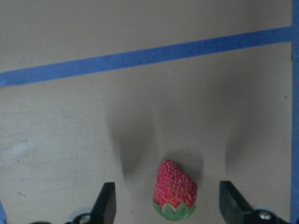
Operator: Where along the depth axis is the lone strawberry at (175, 188), counting from the camera? Round it. Reply in plain English.
Robot: Roughly 6 inches from the viewpoint.
Operator: Please tell me the depth of pixel (46, 70) as seen from the camera. Round it. Reply in plain English.
Robot: Somewhere near 6 inches.
Operator: Can you tell how far pixel (157, 147) is from the camera? Round it. Reply in plain English.
Robot: The depth is 6 inches.
Operator: Which is further off, pixel (281, 143) or pixel (14, 125)? Reply in plain English.
Robot: My answer is pixel (281, 143).
Operator: Measure pixel (157, 147) to pixel (261, 124), straight line. Round it. Reply in plain English.
Robot: Somewhere around 3 inches.
Operator: Depth estimate for pixel (22, 35), please. Round it. Reply in plain English.
Robot: 5 inches.
Operator: what is distance of pixel (261, 124) to the camera
Round it. Reply in plain English.
Robot: 7 inches or so.
Operator: Next, the distance between the lone strawberry at (175, 188) and pixel (148, 109). Round it. Reply in plain English.
Robot: Best guess: 2 inches.
